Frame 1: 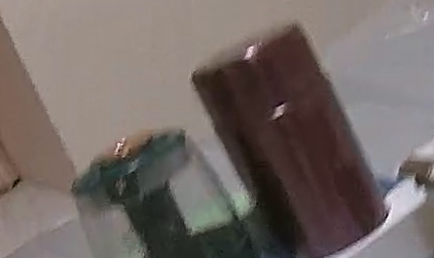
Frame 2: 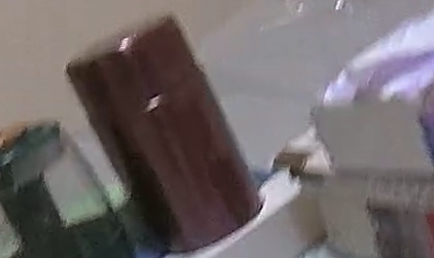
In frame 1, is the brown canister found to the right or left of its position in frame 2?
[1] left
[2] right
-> 2
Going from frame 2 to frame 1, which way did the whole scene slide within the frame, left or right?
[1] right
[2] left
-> 1
